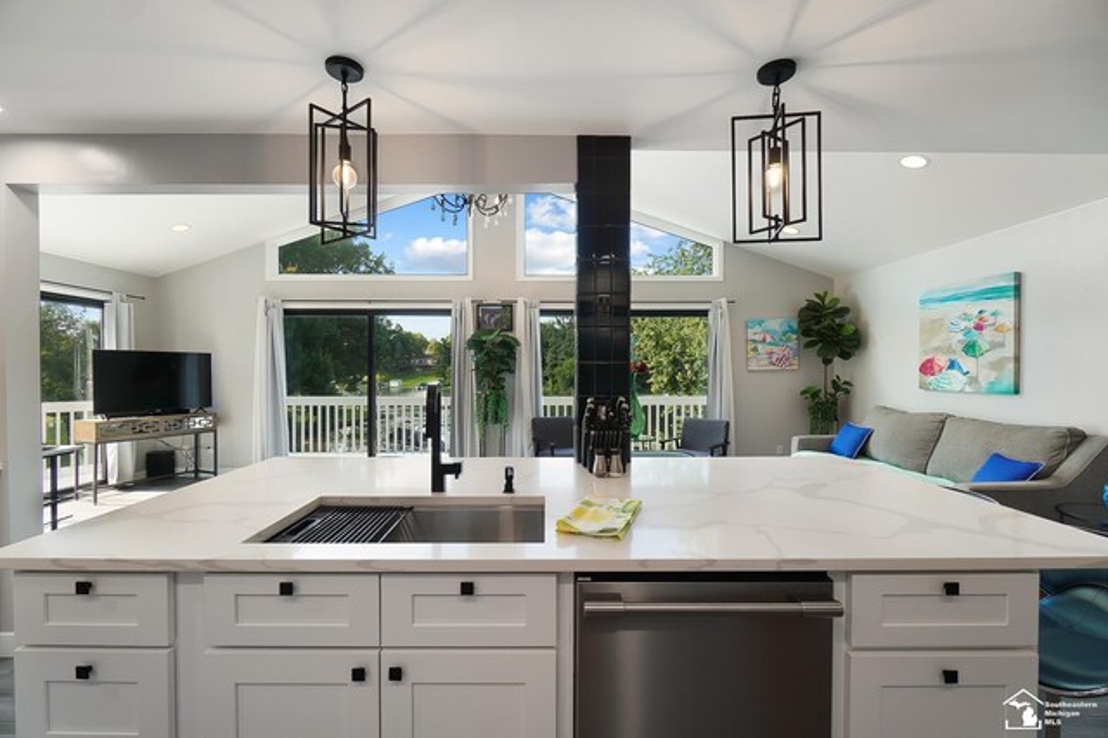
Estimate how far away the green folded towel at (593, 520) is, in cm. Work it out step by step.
Edges: (558, 519), (634, 521)
Real span: about 20.9 cm
Span in pixels = sqrt((634 - 558)^2 + (521 - 519)^2) = 76 px
Focal length: about 510 px
Depth = focal length * real span / span in pixels = 510 * 20.9 / 76 = 140.2 cm
